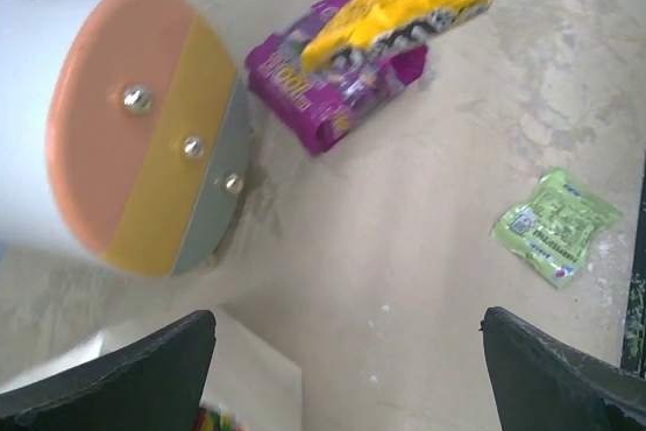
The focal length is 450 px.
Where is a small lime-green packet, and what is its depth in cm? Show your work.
Position in the image: (551, 228)
Edge pixels: (529, 201), (588, 249)
Size in pixels = √((588 - 529)² + (249 - 201)²) = 76 px
Actual size ≈ 7.4 cm
Depth = focal length · actual size / size in pixels = 450 · 7.4 / 76 = 43.8 cm
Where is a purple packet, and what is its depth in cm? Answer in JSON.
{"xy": [321, 105], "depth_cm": 47.1}
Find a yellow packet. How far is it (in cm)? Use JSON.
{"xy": [388, 19], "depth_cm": 22.3}
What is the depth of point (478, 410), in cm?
43.3
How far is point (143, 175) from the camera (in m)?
0.35
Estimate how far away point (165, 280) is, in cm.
51.0
